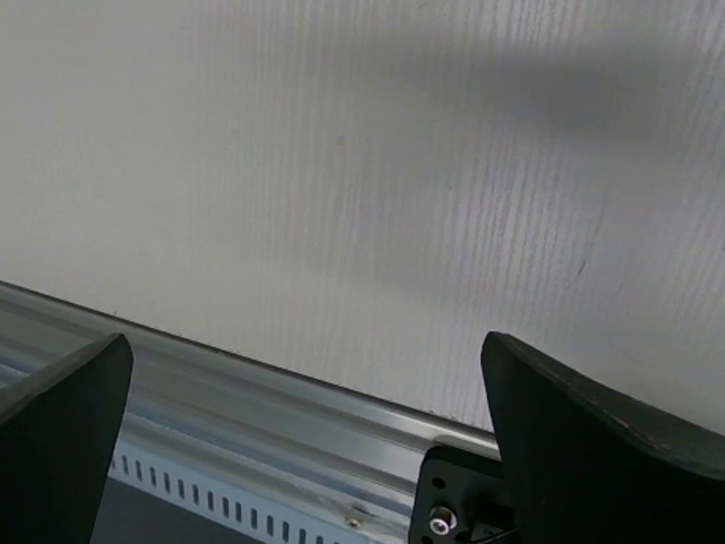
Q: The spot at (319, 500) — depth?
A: Roughly 340 millimetres.
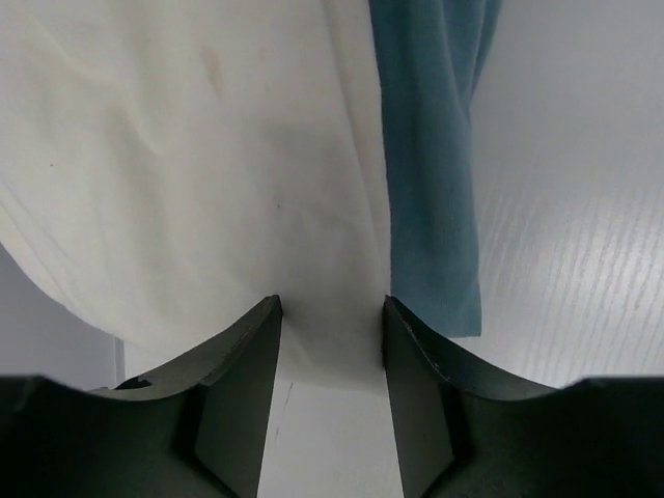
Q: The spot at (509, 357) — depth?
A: Roughly 196 millimetres.
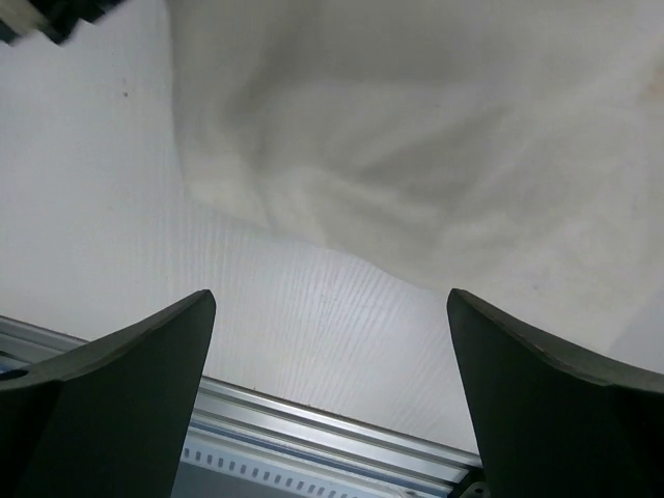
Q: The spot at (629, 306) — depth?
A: Roughly 227 millimetres.
